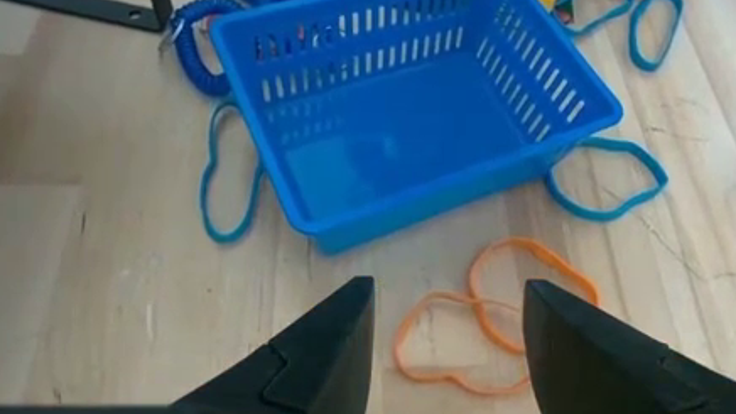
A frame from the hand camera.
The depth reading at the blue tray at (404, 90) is 30.0 cm.
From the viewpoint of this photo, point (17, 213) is 25.4 cm away.
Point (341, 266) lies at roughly 25.0 cm from the camera.
